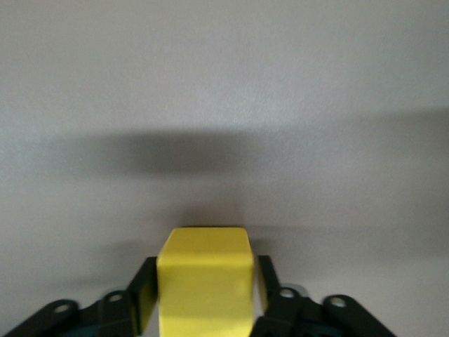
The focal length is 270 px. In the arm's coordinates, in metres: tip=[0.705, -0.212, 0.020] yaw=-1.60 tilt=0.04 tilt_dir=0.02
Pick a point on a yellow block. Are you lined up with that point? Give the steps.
Yellow block: pixel (203, 281)
Going straight down, the gripper lands at: (208, 268)
Gap right in the picture: about -0.001 m
Gap up in the picture: about 0.006 m (as if seen from straight overhead; perspective puts the point's pixel below the landing spot)
Picture right, in the arm's axes = (cos(yaw), sin(yaw)) = (cos(-1.60), sin(-1.60)) = (-0.029, -1.000)
Picture up, in the arm's axes = (-sin(yaw), cos(yaw)) = (1.000, -0.029)
Move = gap right * picture right + gap up * picture up = -0.001 * (-0.029, -1.000) + 0.006 * (1.000, -0.029) = (0.006, 0.001) m
Target = tip + move = (0.705, -0.212) + (0.006, 0.001) = (0.711, -0.211) m
Distance to move = sqrt(0.006^2 + 0.001^2) = 0.006 m
Lined up (within 0.02 m)? 0.006 < 0.02, so yes
